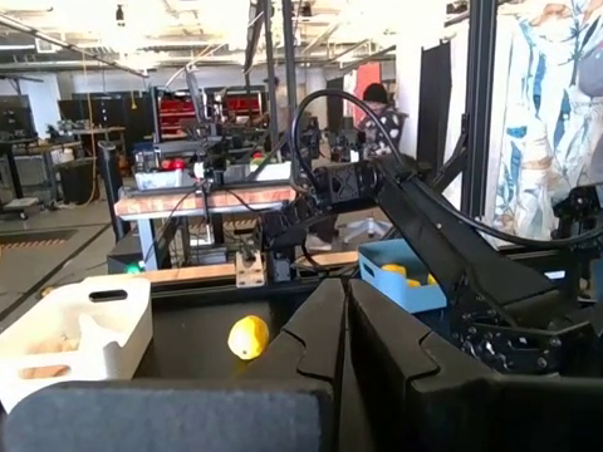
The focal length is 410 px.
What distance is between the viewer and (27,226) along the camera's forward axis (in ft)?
15.608

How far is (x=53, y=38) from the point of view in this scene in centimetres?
478.0

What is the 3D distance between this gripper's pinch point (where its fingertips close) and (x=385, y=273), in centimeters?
50.4

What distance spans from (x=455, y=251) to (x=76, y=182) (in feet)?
19.888

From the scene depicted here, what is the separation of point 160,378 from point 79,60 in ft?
18.202

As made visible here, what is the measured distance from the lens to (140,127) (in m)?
5.183

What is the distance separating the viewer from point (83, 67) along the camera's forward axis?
499.8 centimetres

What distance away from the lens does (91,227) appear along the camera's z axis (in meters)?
4.627

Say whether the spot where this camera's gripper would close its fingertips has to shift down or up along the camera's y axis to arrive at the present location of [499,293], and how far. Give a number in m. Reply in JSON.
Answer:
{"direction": "down", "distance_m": 0.027}

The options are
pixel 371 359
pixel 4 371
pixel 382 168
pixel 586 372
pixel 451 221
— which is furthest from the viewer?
pixel 4 371

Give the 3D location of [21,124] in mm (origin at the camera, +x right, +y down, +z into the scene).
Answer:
(-3443, -1246, 5063)

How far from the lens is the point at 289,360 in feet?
0.208

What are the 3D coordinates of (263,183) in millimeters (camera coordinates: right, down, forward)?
(-175, -193, 1881)

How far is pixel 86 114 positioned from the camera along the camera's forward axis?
17.060ft

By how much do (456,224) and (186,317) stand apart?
47.8 centimetres

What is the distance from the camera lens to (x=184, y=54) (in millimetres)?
5005

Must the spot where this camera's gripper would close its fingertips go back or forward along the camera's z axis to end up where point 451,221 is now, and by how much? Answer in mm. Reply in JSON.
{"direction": "forward", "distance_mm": 228}

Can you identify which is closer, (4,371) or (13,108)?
(4,371)

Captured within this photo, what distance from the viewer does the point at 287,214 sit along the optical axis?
2.090 feet

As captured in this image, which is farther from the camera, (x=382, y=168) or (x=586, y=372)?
(x=382, y=168)

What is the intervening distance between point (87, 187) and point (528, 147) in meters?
5.235

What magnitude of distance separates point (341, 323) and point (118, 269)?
7.638 feet

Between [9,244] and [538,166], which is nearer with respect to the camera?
[538,166]

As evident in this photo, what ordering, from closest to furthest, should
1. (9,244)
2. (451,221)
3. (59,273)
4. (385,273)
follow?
(451,221) → (385,273) → (59,273) → (9,244)

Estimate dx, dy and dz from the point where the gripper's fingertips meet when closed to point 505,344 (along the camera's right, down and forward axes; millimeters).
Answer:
(115, 55, 141)

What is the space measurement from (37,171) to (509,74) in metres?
5.496

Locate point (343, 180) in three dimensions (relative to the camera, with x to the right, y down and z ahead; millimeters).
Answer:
(44, -48, 426)
